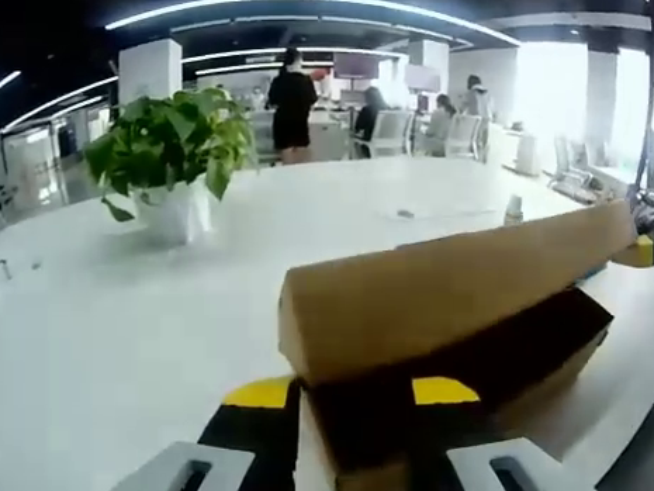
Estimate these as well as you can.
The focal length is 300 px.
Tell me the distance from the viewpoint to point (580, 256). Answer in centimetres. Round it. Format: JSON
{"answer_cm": 13}
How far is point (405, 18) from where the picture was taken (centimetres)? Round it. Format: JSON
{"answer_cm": 414}
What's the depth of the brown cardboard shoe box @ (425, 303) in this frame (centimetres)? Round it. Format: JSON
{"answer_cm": 10}
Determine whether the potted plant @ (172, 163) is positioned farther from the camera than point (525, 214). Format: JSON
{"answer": false}
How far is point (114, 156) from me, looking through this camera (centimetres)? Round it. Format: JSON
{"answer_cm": 37}
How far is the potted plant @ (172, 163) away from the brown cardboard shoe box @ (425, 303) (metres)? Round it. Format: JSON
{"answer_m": 0.48}
